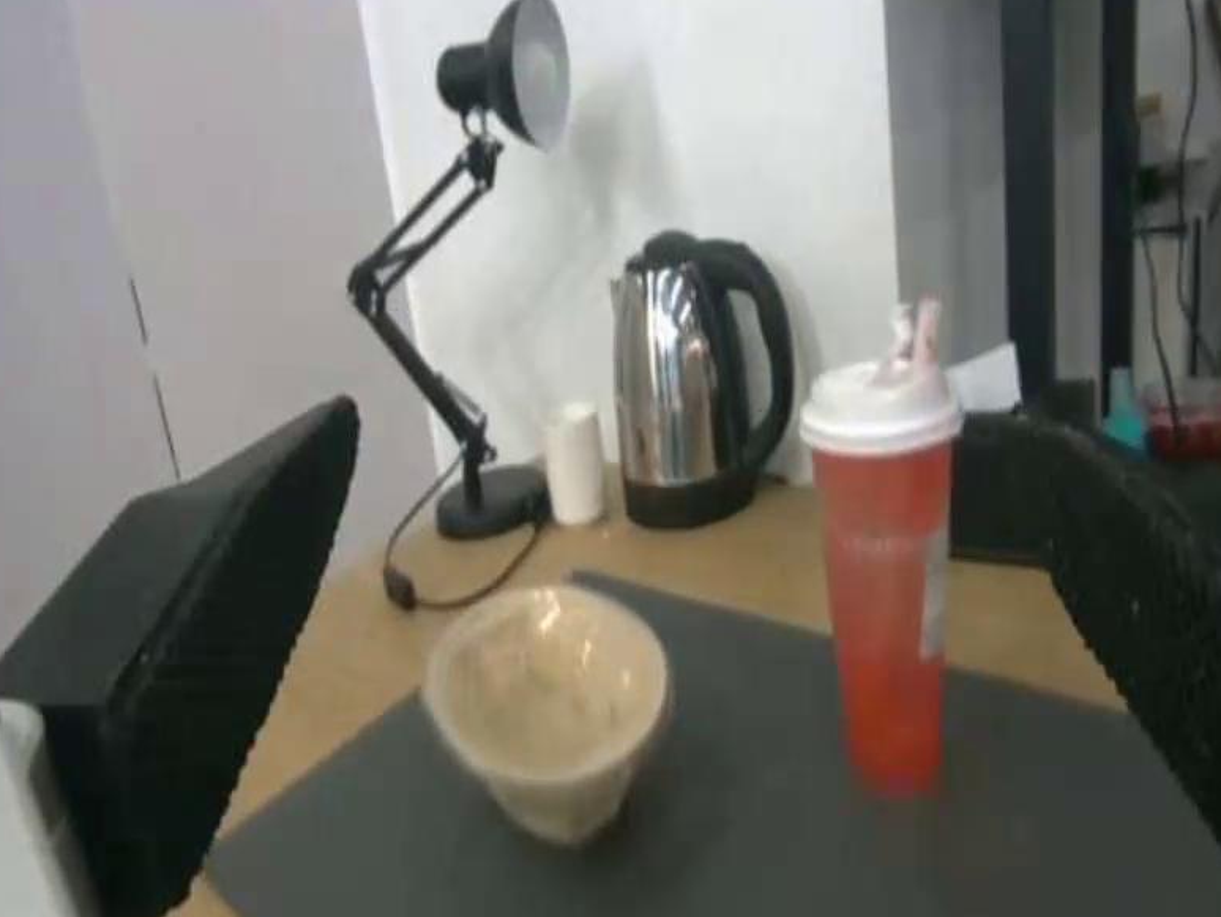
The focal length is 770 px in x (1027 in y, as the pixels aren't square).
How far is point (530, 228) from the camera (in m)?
1.082
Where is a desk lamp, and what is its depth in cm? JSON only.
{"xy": [474, 71], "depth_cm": 78.5}
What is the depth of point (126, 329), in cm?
107.8
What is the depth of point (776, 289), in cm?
79.2
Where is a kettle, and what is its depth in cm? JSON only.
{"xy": [688, 378], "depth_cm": 81.4}
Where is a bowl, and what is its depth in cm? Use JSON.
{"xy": [551, 711], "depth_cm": 56.2}
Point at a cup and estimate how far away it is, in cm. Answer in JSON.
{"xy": [882, 567], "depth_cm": 42.4}
